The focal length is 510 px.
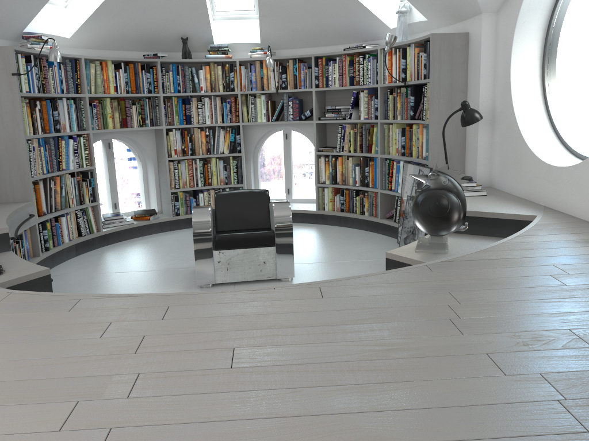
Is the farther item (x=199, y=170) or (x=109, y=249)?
(x=199, y=170)

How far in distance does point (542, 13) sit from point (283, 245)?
8.90 feet

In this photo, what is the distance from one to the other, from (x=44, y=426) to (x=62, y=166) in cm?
432

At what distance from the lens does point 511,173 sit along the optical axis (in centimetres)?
415

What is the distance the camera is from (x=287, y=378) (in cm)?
146

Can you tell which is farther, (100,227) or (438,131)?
(100,227)

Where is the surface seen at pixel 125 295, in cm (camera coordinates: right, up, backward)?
(-72, -38, -217)

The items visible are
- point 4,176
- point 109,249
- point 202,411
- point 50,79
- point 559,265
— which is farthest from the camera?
point 109,249

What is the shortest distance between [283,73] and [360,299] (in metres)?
4.60

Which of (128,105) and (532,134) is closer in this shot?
(532,134)

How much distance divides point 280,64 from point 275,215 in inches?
108

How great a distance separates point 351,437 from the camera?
3.91ft

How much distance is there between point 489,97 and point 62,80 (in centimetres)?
409

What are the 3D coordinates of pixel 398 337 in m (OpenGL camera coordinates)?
(0.34, -0.44, -1.69)

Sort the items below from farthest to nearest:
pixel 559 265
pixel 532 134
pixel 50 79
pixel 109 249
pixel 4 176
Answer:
1. pixel 109 249
2. pixel 50 79
3. pixel 4 176
4. pixel 532 134
5. pixel 559 265

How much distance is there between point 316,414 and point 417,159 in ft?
13.2

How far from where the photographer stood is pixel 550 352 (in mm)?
1551

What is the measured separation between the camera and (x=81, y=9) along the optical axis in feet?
17.2

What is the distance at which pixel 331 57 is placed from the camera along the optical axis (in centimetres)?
610

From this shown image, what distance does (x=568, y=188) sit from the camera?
11.0ft

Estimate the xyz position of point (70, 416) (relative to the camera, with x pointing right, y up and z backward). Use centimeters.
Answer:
(-58, -54, -131)

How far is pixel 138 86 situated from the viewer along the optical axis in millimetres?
5849

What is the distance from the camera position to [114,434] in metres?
1.23
